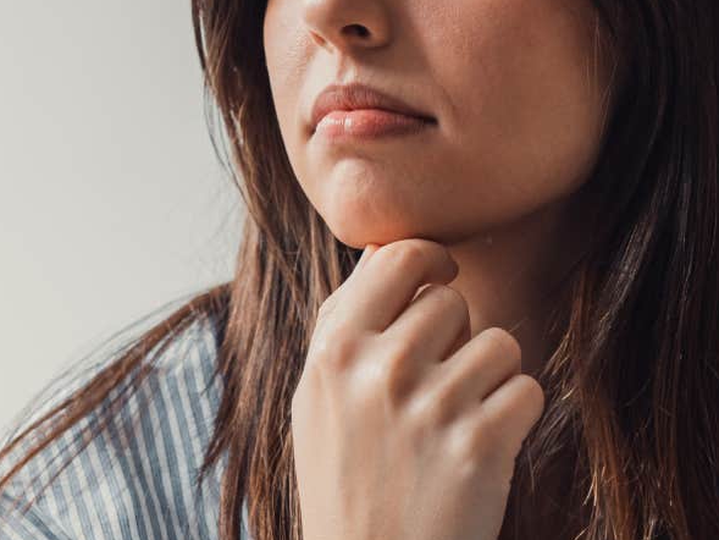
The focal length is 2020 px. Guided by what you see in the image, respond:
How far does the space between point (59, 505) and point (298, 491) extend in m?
0.12

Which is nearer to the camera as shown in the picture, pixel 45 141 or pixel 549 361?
pixel 549 361

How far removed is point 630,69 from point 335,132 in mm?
147

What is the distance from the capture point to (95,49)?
2889 millimetres

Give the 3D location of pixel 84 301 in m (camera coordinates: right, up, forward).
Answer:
(-0.40, -0.04, 2.90)

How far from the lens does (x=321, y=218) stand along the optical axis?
97 cm

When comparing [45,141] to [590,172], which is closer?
[590,172]

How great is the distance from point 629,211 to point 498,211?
9cm

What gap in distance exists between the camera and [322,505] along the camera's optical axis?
82 cm

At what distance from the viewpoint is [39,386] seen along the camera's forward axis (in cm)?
302

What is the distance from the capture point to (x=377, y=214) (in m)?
0.86

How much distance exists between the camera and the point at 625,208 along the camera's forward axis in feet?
3.11

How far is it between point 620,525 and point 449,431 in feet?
0.41

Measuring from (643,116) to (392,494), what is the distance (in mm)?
231

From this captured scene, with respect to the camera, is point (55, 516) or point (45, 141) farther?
point (45, 141)

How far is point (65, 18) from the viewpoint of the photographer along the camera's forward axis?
289 centimetres

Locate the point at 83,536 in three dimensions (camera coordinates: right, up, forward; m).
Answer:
(-0.13, -0.12, 0.91)

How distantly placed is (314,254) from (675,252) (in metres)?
0.17

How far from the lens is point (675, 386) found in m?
0.92

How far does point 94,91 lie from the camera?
9.48 ft

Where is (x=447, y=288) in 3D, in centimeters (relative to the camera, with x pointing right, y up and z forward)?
(4, -1, 85)
